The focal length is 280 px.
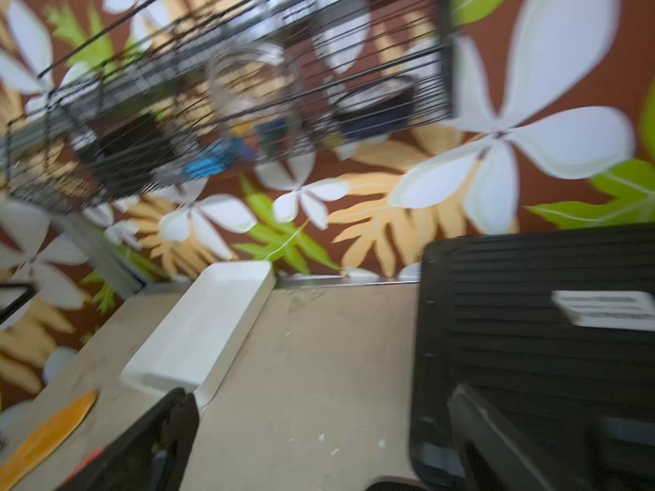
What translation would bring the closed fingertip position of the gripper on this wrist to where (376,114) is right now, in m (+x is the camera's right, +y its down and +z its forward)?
(0.046, -0.161, 0.156)

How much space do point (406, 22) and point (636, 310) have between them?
342mm

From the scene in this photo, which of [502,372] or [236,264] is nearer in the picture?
[502,372]

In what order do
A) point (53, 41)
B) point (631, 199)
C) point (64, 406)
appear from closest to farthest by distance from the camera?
1. point (631, 199)
2. point (53, 41)
3. point (64, 406)

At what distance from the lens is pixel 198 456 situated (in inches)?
13.97

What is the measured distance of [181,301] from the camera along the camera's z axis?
57.2cm

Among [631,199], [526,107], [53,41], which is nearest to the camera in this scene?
[526,107]

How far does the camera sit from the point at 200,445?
36.6 cm

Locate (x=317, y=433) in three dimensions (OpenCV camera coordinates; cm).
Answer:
(-1.3, 21.3, 33.5)

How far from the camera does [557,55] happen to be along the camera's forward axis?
285mm

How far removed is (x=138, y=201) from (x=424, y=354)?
0.589 metres

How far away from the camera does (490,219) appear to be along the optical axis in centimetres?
39.3

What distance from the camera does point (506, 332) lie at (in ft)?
0.910

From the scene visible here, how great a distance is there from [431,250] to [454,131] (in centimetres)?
14.7

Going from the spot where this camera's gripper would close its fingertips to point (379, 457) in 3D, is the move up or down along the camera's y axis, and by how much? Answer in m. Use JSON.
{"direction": "down", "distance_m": 0.163}

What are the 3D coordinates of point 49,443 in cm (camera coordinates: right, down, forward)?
(-45.2, 30.0, 43.1)

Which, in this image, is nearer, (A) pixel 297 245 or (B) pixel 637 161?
(B) pixel 637 161

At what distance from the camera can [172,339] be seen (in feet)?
1.776

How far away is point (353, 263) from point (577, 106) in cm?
34.8

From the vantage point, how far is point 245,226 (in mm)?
517

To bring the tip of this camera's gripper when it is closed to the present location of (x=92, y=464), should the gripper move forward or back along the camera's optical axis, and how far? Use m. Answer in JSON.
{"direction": "back", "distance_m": 0.032}

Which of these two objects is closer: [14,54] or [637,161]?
[637,161]

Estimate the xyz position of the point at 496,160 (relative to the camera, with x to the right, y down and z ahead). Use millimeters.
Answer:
(210, -98, 350)

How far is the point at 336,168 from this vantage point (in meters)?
0.402

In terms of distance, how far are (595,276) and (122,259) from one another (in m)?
0.935

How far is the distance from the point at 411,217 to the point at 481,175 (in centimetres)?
10.2

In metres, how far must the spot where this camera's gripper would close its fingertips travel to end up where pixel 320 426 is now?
0.291
